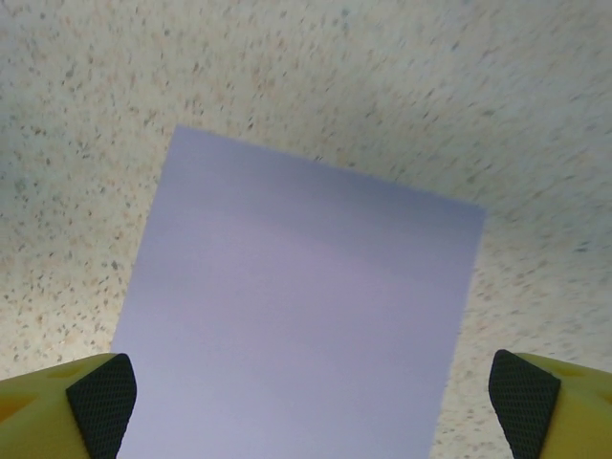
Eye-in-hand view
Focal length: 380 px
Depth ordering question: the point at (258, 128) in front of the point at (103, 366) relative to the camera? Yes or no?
No
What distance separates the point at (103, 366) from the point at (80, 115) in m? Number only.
0.194
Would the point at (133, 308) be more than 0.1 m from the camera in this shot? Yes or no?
Yes
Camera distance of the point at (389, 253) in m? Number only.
0.225
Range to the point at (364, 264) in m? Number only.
0.224
